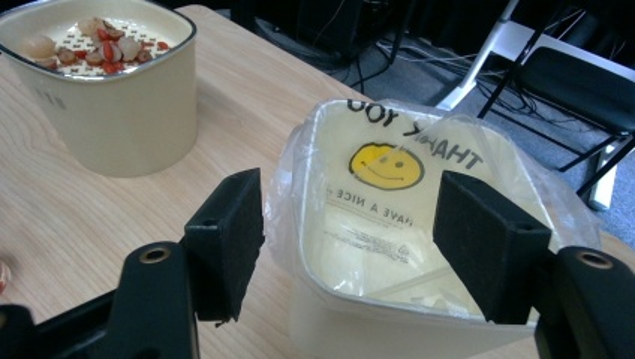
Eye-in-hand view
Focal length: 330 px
1. Compare the depth of point (418, 45) and point (554, 159). Which is farther?
1) point (418, 45)
2) point (554, 159)
1)
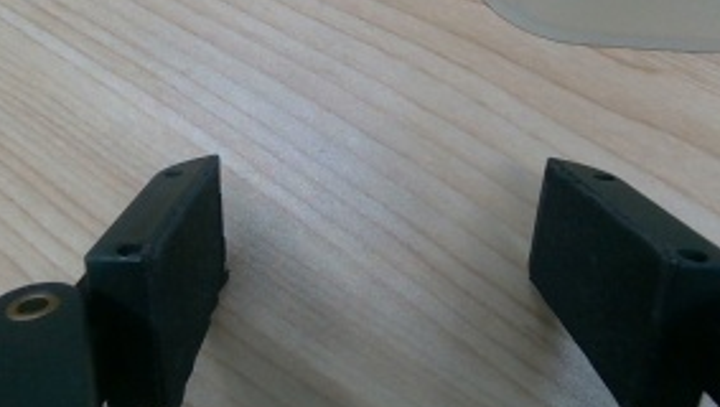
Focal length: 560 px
2. Compare the depth of point (125, 54) and point (469, 278). Which is farther?
1) point (469, 278)
2) point (125, 54)
2)
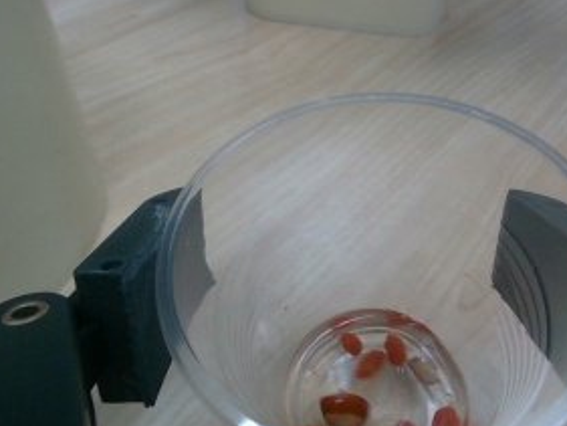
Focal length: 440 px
3. Compare the depth of point (25, 140) and point (103, 176). Which is farther?
1) point (103, 176)
2) point (25, 140)
1)
